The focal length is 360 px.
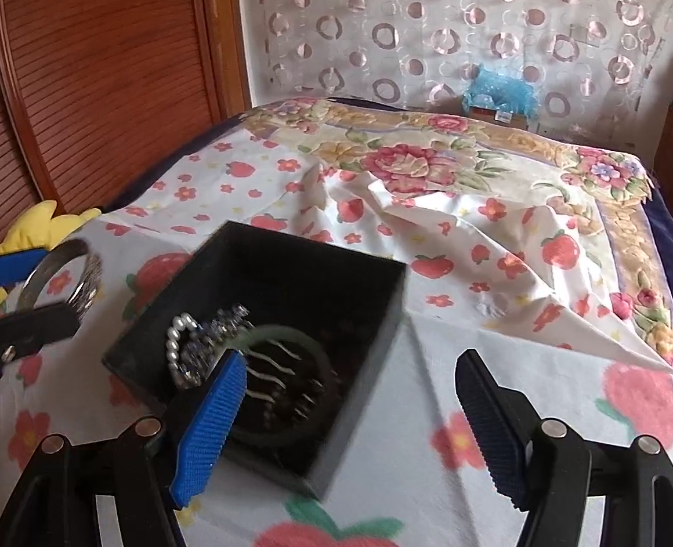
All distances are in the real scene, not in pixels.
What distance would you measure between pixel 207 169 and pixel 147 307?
780mm

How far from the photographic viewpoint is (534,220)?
0.624 meters

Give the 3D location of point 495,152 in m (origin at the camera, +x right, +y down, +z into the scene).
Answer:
(0.488, -0.371, 0.979)

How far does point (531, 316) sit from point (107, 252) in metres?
0.533

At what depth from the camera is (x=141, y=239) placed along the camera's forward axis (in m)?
0.325

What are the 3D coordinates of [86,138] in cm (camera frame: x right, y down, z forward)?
(-65.4, -34.4, 71.3)

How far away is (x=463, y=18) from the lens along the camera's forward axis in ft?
4.481

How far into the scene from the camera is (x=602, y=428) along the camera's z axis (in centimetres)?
16.0

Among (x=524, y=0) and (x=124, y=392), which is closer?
(x=124, y=392)

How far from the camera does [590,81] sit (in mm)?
1258

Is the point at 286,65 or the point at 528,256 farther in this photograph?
the point at 286,65

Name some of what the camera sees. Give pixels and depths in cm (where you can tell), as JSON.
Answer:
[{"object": "wooden wardrobe", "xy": [92, 47], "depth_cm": 61.5}, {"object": "pearl string", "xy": [173, 344]}, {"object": "box", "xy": [307, 245], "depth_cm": 21.3}, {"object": "green bangle", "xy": [295, 339]}, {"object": "white sheet", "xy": [469, 339], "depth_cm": 22.1}, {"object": "silver bangle", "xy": [63, 274]}]

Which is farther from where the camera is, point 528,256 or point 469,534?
point 528,256

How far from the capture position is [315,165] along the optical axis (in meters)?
0.948

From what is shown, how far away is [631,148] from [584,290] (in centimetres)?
163.6

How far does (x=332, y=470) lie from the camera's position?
0.152 m

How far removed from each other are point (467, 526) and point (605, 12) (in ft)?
6.581

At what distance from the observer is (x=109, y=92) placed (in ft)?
2.391
